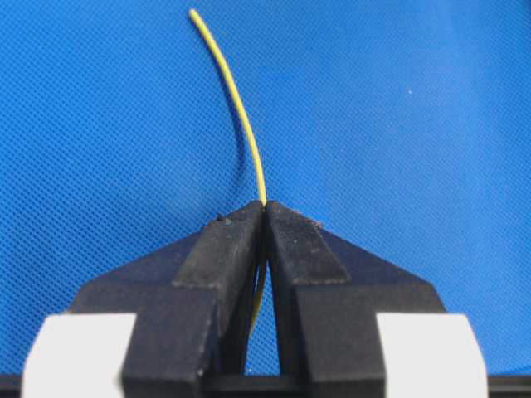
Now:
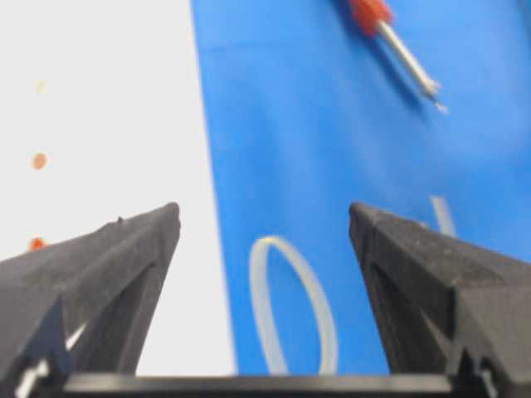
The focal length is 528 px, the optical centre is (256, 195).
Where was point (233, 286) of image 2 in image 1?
out of view
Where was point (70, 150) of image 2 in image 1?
out of view
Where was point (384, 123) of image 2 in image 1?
out of view
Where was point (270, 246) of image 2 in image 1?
out of view
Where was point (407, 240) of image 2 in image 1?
on the gripper
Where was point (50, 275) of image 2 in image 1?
on the gripper
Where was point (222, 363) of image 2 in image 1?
out of view
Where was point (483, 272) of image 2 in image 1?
on the gripper
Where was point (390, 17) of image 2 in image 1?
out of view
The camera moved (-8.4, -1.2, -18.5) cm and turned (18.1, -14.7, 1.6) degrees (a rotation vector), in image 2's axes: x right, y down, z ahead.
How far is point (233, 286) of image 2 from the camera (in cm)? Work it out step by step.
In image 1: out of view, so can't triangulate
Depth by eye: about 34.6 cm
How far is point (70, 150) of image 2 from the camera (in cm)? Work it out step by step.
In image 1: out of view, so can't triangulate
Depth by eye: about 35.8 cm
